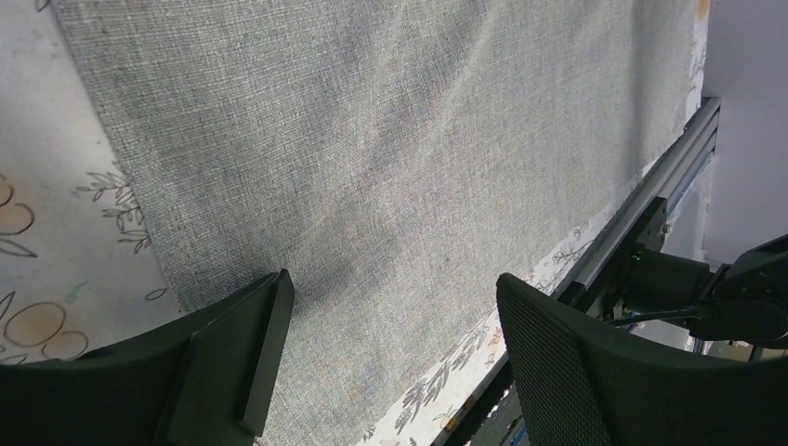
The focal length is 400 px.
the cloth at pixel 373,146 distance to camera (mm): 167
the cloth at pixel 373,146 lateral displacement (mm): left by 7
